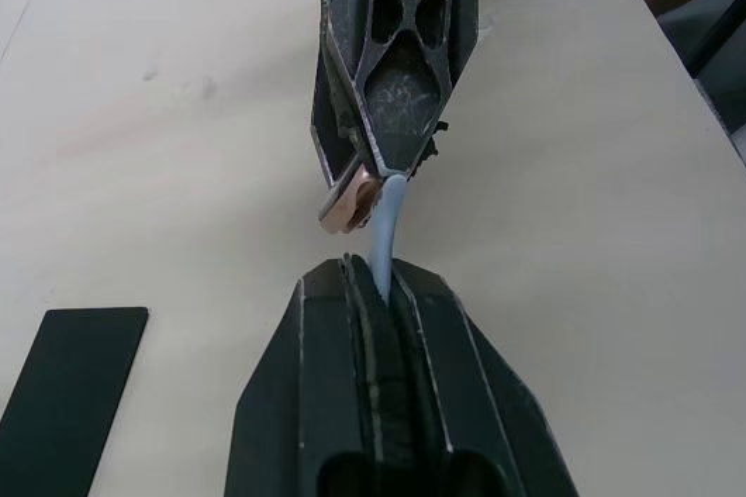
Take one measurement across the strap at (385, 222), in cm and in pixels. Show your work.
Physical span ≈ 1.7 cm
Endpoints: (376, 286), (393, 174)
Span in pixels = √((393 − 376)² + (286 − 174)²) = 113 px
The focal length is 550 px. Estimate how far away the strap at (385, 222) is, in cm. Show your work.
Distance from the camera = focal length × physical span / span in pixels = 550 × 1.7 / 113 = 8.3 cm
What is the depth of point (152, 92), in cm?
29.8
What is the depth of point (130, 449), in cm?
18.9
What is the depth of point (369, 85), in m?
0.09
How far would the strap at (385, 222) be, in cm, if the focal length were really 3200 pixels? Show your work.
Distance from the camera = focal length × physical span / span in pixels = 3200 × 1.7 / 113 = 48.1 cm
